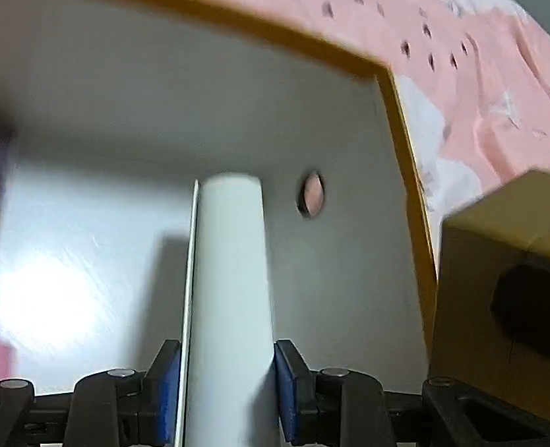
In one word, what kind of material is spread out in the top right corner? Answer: fabric
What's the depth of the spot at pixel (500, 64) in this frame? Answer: 22.2 in
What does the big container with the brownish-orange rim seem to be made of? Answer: cardboard, it seems
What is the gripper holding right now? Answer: a slim white object
